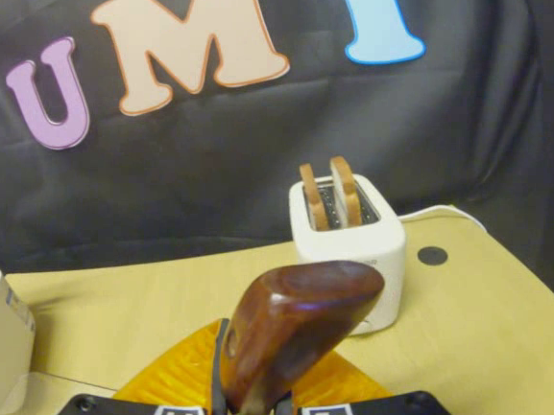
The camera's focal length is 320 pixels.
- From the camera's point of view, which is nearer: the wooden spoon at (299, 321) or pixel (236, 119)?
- the wooden spoon at (299, 321)
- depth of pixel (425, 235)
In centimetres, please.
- 52.4 centimetres
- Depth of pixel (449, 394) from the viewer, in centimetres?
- 25.2 centimetres
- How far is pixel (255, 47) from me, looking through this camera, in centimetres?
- 54.9 centimetres
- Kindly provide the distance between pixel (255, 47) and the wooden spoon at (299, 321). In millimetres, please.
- 625 millimetres
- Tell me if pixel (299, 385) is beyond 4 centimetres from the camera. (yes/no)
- yes
